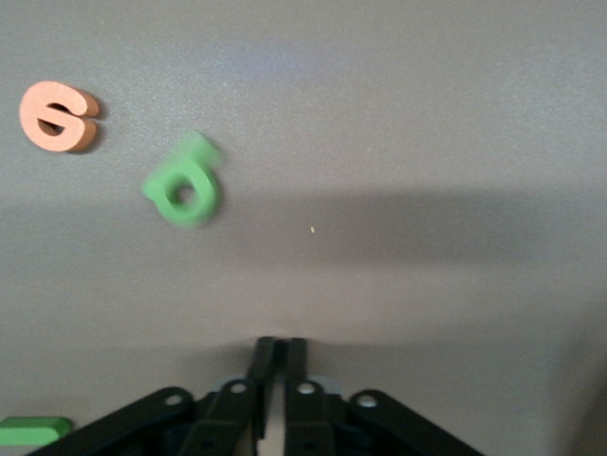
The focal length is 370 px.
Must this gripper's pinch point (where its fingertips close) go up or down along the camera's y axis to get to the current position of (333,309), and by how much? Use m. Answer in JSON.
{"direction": "up", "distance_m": 0.027}

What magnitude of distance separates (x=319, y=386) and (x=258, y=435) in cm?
3.1

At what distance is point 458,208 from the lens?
5.70 inches

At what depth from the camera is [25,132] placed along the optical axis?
0.145m

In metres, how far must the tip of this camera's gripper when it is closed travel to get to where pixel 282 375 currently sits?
0.007

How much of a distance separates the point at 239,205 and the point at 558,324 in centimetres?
14.1

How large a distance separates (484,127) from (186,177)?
0.382 feet

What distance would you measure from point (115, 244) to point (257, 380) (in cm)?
8.1

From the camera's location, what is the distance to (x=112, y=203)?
0.149m

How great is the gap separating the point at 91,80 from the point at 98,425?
122 millimetres

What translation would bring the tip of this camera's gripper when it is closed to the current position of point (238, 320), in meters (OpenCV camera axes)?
(-0.018, -0.021, -0.009)

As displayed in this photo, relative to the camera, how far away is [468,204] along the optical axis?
145 mm

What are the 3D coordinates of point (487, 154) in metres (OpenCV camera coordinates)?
(0.070, -0.029, 0.141)

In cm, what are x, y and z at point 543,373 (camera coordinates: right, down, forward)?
(10.2, 6.2, 15.5)

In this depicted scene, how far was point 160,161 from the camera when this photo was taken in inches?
5.73

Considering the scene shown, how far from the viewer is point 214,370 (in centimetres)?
15.9

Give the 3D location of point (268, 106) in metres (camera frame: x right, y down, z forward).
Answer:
(-0.014, -0.047, 0.141)

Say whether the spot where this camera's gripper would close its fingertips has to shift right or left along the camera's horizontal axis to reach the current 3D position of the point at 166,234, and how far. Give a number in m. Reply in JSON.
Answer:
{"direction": "left", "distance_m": 0.046}

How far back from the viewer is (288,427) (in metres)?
0.095

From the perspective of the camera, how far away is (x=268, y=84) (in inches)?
5.48

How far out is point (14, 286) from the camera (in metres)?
0.156

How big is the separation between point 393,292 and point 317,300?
31 millimetres
